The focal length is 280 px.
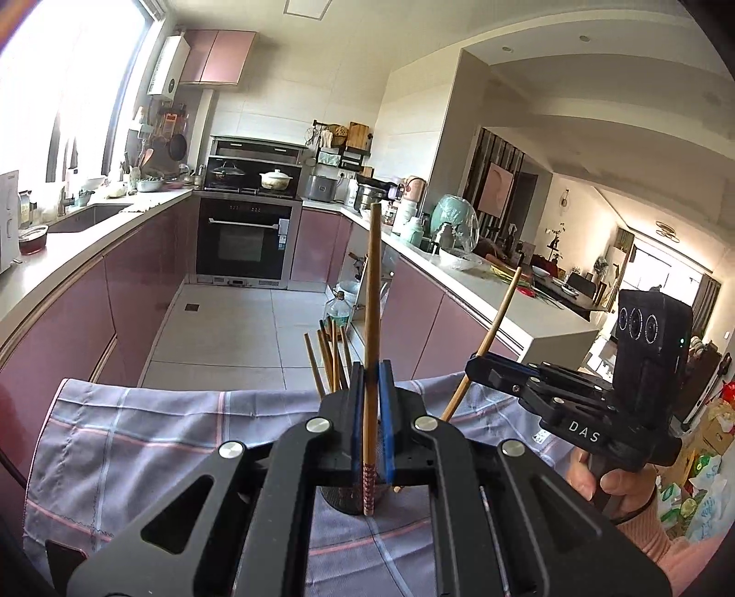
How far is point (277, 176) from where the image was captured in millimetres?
2116

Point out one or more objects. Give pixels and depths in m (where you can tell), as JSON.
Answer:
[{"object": "oven", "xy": [245, 239], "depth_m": 2.115}, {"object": "wooden chopstick", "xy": [372, 298]}]

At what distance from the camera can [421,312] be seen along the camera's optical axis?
1.205m

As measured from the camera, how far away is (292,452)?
6.7 centimetres

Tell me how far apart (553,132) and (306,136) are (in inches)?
104.48

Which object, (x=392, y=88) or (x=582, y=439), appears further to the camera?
(x=392, y=88)

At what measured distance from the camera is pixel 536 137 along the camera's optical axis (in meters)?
2.696

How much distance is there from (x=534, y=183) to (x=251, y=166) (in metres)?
4.077

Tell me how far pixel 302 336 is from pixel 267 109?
6.853ft

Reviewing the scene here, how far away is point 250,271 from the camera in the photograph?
88.88 inches

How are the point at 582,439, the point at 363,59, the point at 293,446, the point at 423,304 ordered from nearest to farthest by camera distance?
the point at 293,446 < the point at 582,439 < the point at 423,304 < the point at 363,59

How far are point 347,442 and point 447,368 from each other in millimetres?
1021

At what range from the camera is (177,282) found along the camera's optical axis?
175.3cm

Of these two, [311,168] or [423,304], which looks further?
[311,168]

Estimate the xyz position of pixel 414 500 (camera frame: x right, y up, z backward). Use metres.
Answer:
(0.061, -0.280, -0.312)

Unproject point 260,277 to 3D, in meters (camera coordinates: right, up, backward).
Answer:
(-0.937, 0.168, -2.310)

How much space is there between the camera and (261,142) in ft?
7.087

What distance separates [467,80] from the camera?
144.6 centimetres
